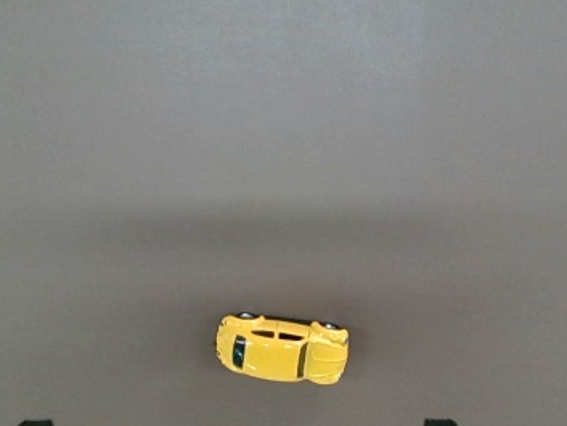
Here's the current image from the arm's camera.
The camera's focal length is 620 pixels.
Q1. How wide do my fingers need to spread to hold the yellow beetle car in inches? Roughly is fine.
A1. about 2 in

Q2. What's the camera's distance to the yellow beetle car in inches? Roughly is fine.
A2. about 19 in

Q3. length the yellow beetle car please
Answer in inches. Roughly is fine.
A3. about 4 in

